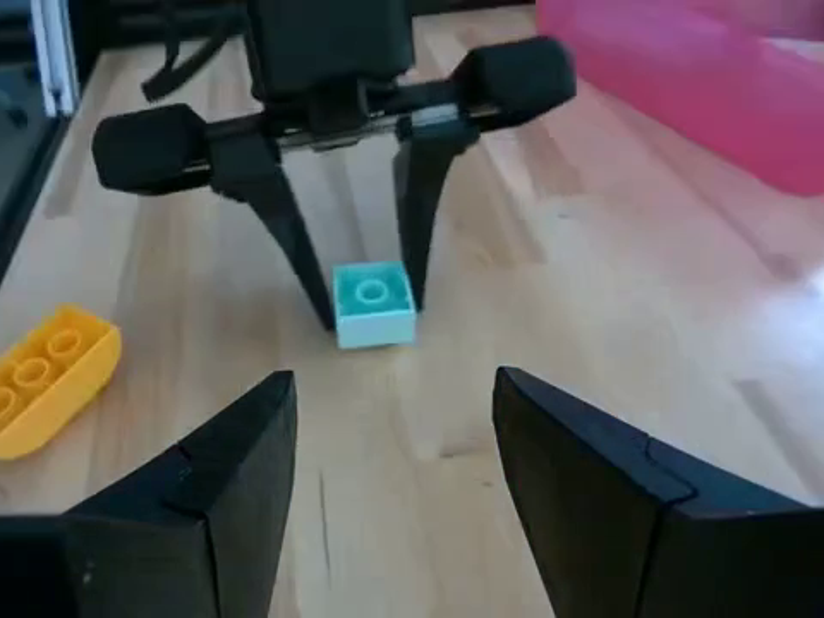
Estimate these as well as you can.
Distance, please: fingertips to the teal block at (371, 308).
120 millimetres
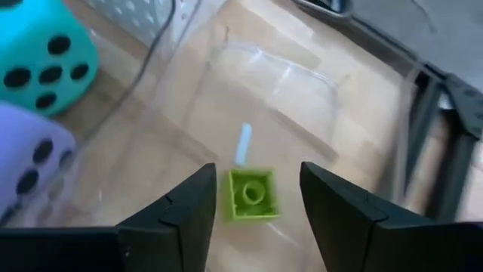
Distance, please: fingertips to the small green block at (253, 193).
100 millimetres
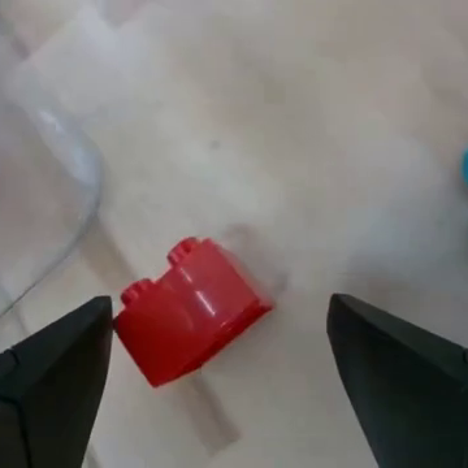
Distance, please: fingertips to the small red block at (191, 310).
16 millimetres
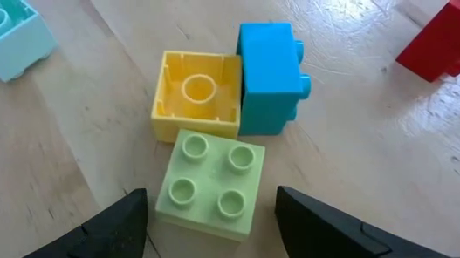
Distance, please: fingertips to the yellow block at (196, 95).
44 millimetres
